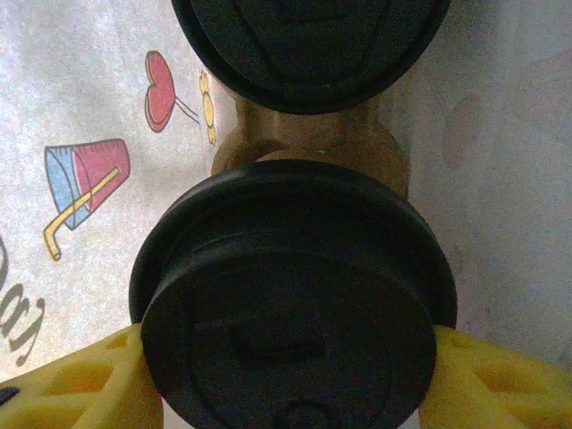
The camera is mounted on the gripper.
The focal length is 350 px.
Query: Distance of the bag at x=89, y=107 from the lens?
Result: roughly 0.098 m
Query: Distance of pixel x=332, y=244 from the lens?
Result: roughly 0.069 m
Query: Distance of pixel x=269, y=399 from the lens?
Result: roughly 0.084 m
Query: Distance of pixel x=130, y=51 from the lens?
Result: roughly 0.115 m
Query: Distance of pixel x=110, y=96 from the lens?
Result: roughly 0.106 m
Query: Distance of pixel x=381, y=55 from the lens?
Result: roughly 0.103 m
